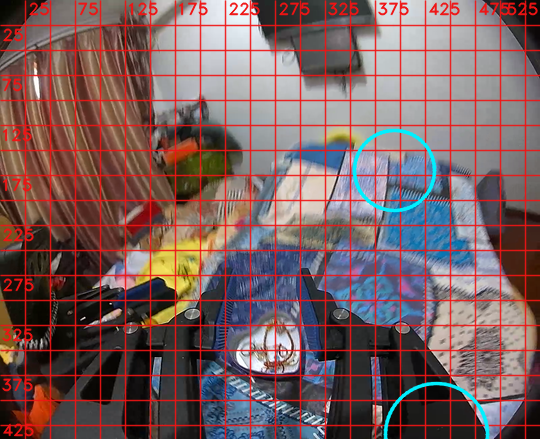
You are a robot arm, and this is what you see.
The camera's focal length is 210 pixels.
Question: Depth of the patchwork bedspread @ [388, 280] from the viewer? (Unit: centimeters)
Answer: 27.6

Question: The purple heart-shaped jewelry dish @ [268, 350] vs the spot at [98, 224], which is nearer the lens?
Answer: purple heart-shaped jewelry dish @ [268, 350]

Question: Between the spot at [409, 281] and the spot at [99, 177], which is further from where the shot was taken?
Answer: spot at [99, 177]

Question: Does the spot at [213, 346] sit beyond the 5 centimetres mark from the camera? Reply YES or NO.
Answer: YES.

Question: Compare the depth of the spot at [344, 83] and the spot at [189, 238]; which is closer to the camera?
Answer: spot at [189, 238]

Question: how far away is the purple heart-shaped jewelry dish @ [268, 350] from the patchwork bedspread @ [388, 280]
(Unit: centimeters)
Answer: 20.7

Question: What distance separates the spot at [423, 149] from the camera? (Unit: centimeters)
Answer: 100.2

